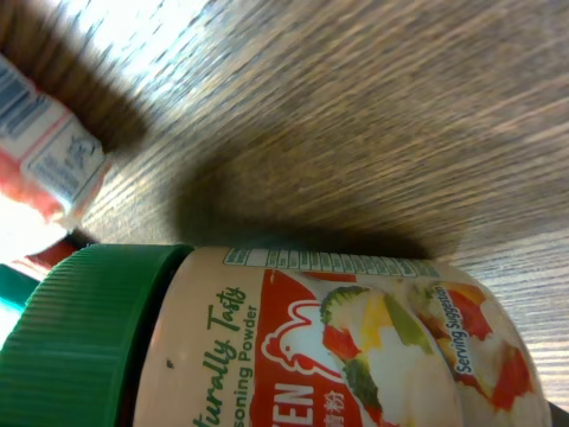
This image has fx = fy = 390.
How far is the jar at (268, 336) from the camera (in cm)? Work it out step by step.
Physical size ≈ 8.7 cm
Opposite edges: (10, 334), (519, 338)
Size in pixels = √((519 - 10)² + (338 - 334)²) = 509 px
Depth = focal length × physical size / size in pixels = 390 × 8.7 / 509 = 6.7 cm
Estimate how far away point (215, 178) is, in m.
0.090
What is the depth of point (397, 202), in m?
0.081
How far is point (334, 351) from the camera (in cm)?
6.1
